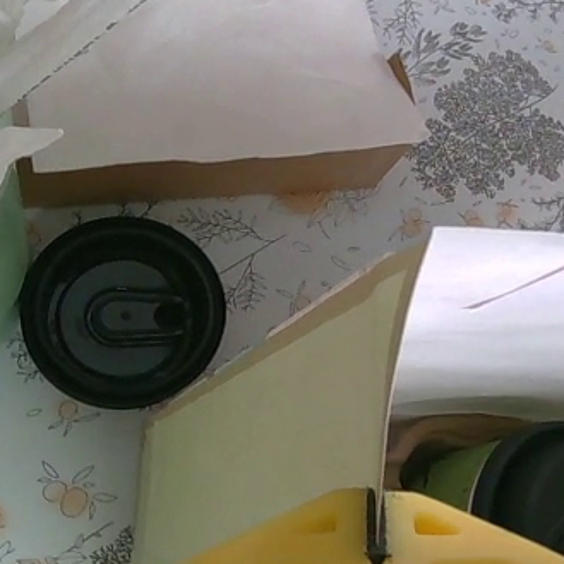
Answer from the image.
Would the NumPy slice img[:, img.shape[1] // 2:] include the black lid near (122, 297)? no
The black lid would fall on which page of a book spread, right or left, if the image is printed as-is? left
